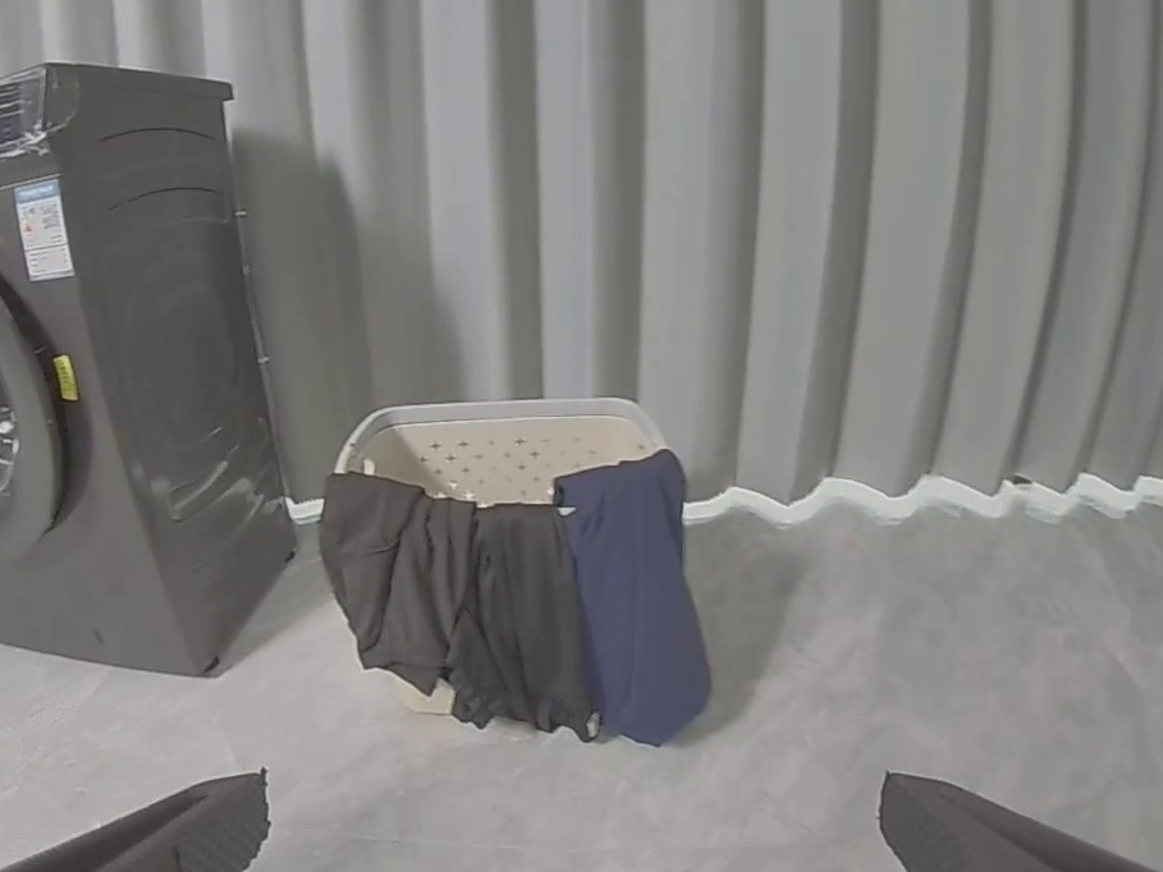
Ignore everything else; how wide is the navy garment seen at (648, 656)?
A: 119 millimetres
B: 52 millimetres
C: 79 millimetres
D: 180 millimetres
A
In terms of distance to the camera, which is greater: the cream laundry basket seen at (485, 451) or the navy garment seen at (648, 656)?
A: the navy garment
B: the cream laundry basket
B
